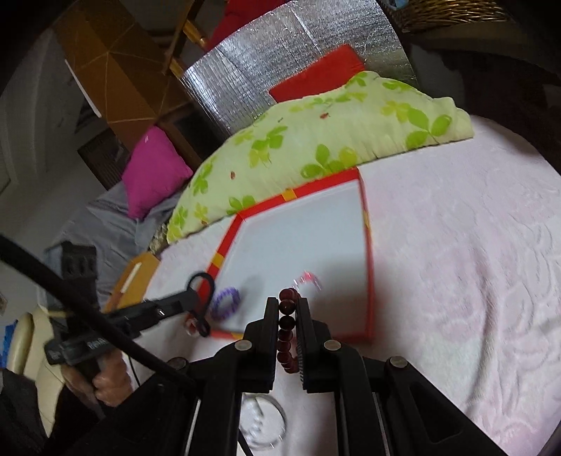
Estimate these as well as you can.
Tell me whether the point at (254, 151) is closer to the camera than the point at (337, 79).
Yes
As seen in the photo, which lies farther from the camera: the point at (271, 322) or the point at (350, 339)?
The point at (350, 339)
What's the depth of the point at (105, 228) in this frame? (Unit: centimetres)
72.7 cm
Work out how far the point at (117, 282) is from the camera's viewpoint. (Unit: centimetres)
65.7 cm
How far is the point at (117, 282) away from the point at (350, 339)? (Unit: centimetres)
87.1 cm
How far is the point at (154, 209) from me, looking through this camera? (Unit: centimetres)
82.0 cm
